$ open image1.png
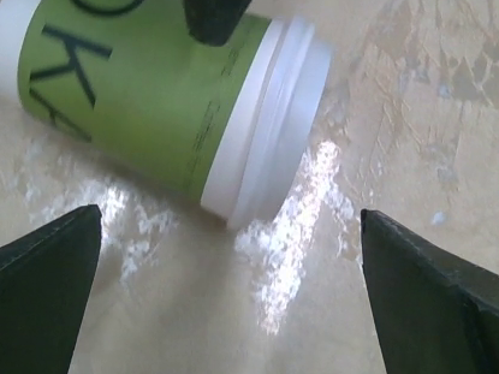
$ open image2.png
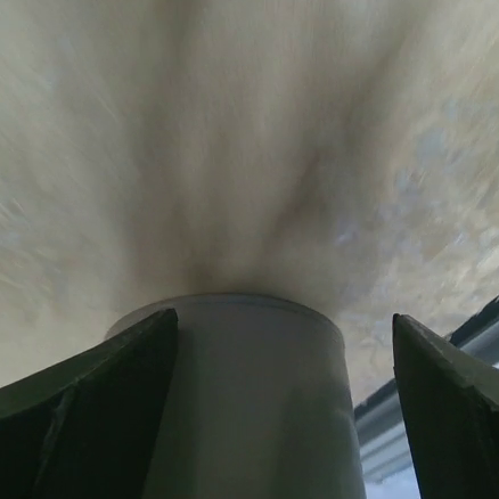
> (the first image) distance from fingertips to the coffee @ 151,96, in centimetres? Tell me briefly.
I'd put it at 5.1 cm.
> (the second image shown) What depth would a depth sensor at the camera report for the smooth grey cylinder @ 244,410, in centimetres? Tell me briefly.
About 13.1 cm from the camera.
